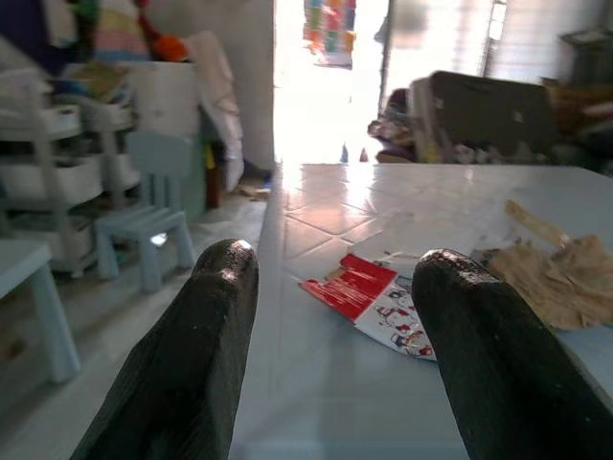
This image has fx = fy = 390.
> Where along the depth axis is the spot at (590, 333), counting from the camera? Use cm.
30.0 cm, roughly.
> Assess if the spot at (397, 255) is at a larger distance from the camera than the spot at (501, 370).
Yes.
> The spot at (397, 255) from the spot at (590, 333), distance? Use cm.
approx 18.2 cm
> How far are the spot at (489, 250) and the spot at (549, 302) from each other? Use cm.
They're about 10.3 cm apart.
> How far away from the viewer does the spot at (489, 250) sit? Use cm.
About 41.3 cm.
